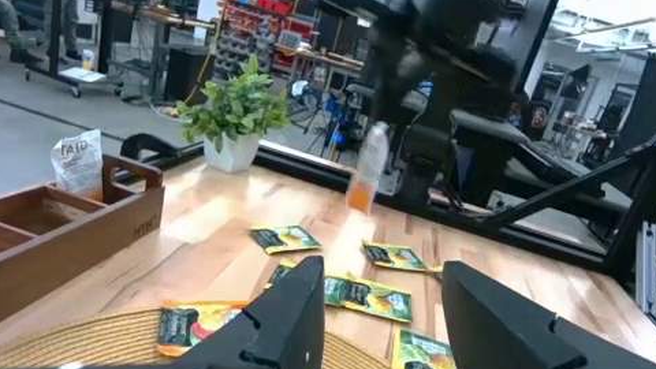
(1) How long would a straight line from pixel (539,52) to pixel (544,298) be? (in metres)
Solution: 0.705 metres
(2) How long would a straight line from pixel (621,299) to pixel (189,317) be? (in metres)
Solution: 0.637 metres
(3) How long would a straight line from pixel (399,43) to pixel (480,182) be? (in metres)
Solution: 0.826 metres
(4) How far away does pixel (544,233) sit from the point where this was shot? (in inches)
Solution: 31.4 inches
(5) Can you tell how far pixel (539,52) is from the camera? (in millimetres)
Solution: 1062 millimetres
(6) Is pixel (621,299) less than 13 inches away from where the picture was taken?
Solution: nope
